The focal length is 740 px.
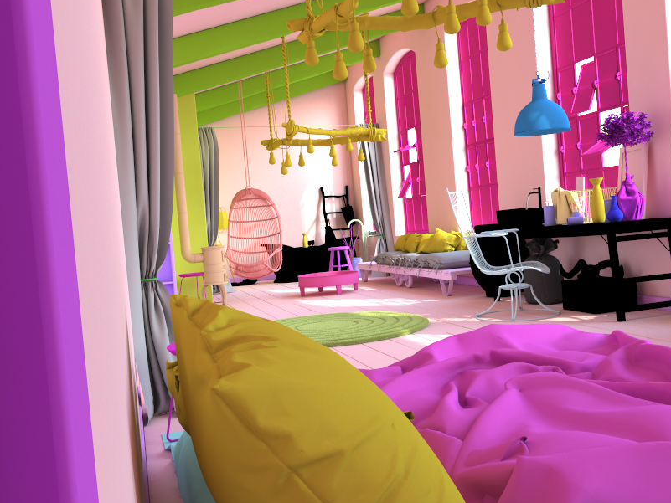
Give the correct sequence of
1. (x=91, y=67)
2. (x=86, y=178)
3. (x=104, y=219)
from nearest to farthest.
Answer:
1. (x=86, y=178)
2. (x=104, y=219)
3. (x=91, y=67)

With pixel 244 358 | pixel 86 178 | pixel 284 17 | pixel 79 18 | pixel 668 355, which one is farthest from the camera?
pixel 284 17

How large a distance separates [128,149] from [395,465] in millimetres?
3293

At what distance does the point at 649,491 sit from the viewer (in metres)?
1.65

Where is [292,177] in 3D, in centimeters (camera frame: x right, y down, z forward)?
(-85, -146, 1474)

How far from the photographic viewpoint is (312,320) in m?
7.29

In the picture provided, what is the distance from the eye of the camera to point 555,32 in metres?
8.11

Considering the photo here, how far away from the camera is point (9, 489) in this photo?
180mm

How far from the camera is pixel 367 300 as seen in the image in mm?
9276

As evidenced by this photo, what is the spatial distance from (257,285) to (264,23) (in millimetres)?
6028

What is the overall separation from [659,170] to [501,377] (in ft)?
15.0

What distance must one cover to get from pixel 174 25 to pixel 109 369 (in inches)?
292

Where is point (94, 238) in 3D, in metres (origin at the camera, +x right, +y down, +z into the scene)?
(-0.18, -0.01, 0.56)

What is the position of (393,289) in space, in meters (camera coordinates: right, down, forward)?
(0.81, 0.54, 10.42)

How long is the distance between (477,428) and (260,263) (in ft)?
27.8

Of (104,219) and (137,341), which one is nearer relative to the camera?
(104,219)

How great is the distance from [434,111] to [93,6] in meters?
9.77

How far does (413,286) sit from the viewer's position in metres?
10.7

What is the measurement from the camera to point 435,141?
11.0m

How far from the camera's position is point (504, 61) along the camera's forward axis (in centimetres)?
880

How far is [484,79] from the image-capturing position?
978cm

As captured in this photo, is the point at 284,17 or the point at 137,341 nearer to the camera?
the point at 137,341

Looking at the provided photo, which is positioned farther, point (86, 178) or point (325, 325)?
point (325, 325)
